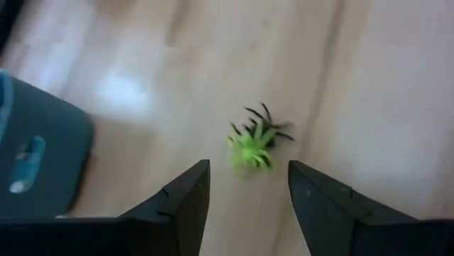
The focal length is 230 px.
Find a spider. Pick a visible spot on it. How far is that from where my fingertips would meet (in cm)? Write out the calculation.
Where the fingertips would meet: pixel (250, 170), depth ≈ 11.0 cm
Spider: pixel (250, 143), depth ≈ 12.5 cm
Forward = object depth - fingertip depth = 12.5 - 11.0 = 1.5 cm
Right of the fingertips ≈ 0.1 cm
Down from the fingertips ≈ -1.2 cm
Total distance = √(forward² + right² + down²) = √(1.5² + 0.1² + (-1.2)²) = 1.9 cm
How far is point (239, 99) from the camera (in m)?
0.141
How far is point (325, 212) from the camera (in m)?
0.070
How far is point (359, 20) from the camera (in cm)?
12.5
